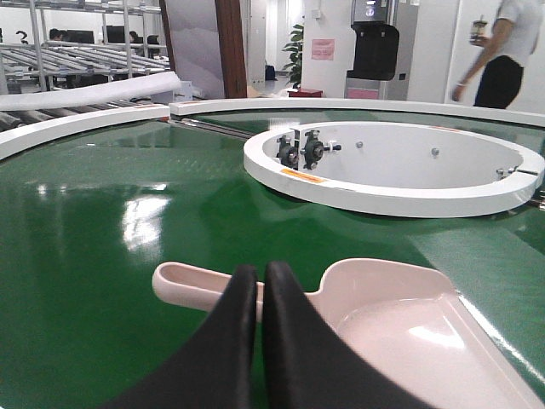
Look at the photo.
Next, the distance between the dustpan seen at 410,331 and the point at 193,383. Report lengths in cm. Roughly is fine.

35

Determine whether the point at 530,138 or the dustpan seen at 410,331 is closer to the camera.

dustpan seen at 410,331

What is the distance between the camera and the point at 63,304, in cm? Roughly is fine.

41

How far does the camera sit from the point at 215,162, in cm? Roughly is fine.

89

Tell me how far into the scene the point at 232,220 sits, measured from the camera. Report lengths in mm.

609

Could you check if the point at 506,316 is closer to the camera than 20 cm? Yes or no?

No.

